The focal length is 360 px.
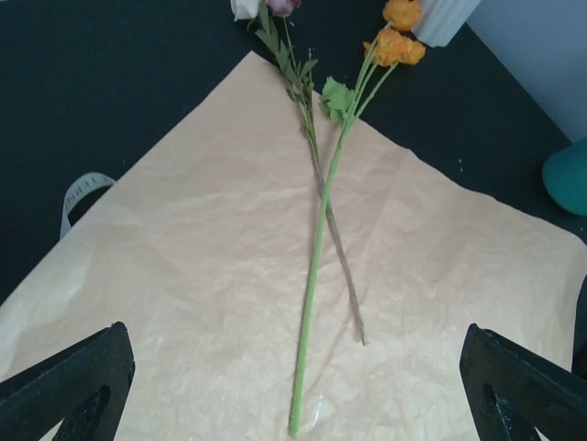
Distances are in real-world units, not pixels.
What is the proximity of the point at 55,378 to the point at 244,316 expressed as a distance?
285mm

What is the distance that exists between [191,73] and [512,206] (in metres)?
0.455

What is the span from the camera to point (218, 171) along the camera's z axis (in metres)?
0.396

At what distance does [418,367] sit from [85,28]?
0.539m

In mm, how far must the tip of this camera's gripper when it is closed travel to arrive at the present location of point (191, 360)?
258

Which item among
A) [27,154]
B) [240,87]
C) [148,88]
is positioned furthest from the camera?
[240,87]

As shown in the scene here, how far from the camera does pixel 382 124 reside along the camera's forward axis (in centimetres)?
48.2

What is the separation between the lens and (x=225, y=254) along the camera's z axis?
363 mm

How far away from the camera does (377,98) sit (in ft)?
1.635

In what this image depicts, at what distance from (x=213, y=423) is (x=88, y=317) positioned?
142 millimetres

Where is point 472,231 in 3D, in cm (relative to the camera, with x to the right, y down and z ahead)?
(22.1, 1.0, 44.3)

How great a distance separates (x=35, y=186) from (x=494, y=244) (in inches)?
20.09

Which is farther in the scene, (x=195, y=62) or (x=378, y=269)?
(x=195, y=62)

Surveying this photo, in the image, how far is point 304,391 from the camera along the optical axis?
0.336 meters

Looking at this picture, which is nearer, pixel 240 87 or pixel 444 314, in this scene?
pixel 444 314

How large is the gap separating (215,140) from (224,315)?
0.645 ft

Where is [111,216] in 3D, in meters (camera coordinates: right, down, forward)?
(-0.175, -0.006, 0.341)

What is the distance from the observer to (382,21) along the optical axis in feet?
1.838

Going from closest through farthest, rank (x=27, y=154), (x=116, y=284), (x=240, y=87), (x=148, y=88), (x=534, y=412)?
(x=534, y=412) < (x=116, y=284) < (x=27, y=154) < (x=148, y=88) < (x=240, y=87)

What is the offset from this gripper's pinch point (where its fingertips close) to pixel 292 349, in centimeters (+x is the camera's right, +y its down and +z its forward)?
(-0.3, 8.9, 25.0)

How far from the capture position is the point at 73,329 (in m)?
0.304

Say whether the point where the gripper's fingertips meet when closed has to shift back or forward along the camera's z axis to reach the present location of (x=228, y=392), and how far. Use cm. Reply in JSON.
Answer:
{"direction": "forward", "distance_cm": 22.2}

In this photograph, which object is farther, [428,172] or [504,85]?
[504,85]

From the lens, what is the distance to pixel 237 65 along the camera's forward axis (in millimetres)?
458

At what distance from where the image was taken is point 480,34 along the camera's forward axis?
652 millimetres

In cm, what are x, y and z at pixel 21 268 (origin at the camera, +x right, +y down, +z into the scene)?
(-24.4, 4.1, 31.6)

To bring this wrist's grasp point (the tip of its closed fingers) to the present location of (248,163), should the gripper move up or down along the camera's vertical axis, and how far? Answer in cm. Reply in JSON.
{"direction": "up", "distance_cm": 10.1}
